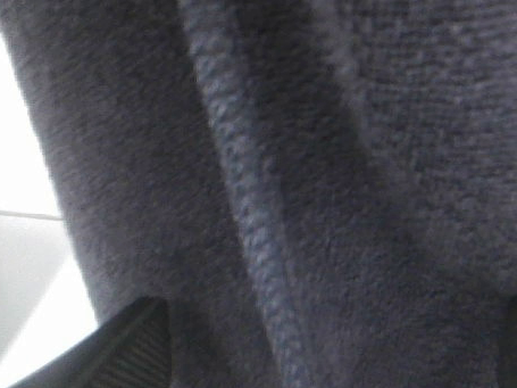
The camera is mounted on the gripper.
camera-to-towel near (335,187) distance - 4.4 inches.
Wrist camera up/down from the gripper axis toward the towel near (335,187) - Up.
